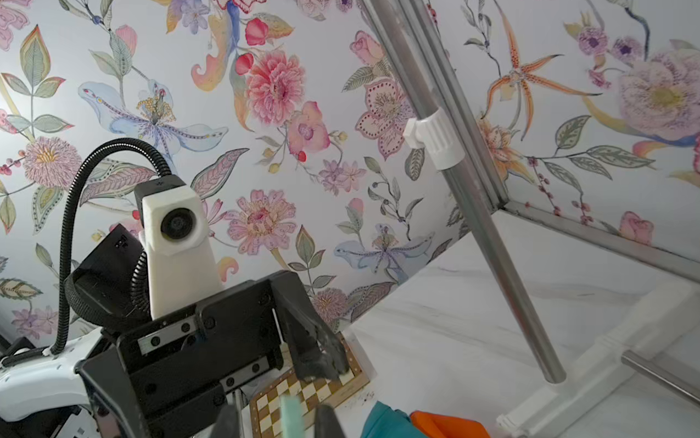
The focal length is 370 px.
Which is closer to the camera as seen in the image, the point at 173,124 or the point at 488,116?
the point at 173,124

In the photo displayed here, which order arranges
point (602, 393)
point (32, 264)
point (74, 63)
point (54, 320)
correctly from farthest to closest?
point (54, 320) → point (32, 264) → point (74, 63) → point (602, 393)

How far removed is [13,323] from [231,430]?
0.881 m

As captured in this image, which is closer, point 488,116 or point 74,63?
point 74,63

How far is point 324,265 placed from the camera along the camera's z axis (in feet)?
2.838

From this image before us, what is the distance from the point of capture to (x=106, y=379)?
0.165 metres

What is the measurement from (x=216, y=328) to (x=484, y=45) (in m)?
0.669

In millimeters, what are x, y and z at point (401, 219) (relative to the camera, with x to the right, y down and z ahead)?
(108, -1, 901)

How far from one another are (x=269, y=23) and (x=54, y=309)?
0.698 metres

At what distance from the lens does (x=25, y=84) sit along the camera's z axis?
21.60 inches

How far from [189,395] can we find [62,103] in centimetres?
63.4

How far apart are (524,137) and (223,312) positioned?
69.8cm

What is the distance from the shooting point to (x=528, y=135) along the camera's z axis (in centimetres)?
75.0

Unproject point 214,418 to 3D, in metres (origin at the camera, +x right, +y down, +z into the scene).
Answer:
(-0.083, 0.113, 0.212)

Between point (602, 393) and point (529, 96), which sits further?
point (529, 96)

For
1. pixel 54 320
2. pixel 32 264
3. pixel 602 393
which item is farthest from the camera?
pixel 54 320

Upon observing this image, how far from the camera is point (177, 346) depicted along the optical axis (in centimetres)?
21.0

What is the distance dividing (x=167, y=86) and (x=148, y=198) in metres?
0.557

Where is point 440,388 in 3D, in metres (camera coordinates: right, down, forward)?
(0.135, 0.250, 0.627)

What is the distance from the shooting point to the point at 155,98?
63.6 centimetres

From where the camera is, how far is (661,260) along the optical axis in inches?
25.24

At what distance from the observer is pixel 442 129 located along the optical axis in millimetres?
362

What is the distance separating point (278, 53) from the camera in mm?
700
